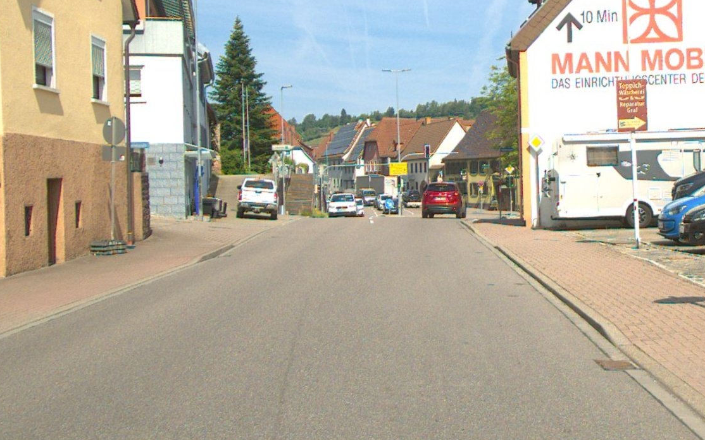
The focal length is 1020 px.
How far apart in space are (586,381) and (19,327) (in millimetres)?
7198

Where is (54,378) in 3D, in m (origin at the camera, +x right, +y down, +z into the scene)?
(-2.49, 1.27, 8.97)

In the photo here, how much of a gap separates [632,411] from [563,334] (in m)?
3.49

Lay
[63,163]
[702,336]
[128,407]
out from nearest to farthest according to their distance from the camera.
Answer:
[128,407], [702,336], [63,163]

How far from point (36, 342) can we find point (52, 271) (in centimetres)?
961

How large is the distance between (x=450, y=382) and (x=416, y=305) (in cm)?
473

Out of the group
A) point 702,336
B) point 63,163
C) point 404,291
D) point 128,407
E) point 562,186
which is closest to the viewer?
point 128,407

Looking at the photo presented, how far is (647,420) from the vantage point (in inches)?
269

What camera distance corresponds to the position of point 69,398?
7967 millimetres

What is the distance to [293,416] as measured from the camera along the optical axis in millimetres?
7026

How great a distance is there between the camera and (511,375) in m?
8.24

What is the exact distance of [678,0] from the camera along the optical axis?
3185 centimetres

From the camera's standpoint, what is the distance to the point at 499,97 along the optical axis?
190 feet

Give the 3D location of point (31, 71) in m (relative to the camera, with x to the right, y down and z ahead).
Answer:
(-6.02, -2.67, 19.92)

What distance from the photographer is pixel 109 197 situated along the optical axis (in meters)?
24.7

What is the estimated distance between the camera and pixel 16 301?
15.4 meters

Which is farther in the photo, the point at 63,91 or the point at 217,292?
the point at 63,91

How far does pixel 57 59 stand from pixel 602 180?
16.2m

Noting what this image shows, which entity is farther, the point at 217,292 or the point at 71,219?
the point at 71,219

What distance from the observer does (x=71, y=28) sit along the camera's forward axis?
73.1 feet

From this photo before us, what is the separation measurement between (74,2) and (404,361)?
1614 centimetres

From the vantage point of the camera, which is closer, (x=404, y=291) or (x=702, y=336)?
(x=702, y=336)

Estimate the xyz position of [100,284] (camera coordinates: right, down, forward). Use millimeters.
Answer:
(-4199, 1031, 17774)
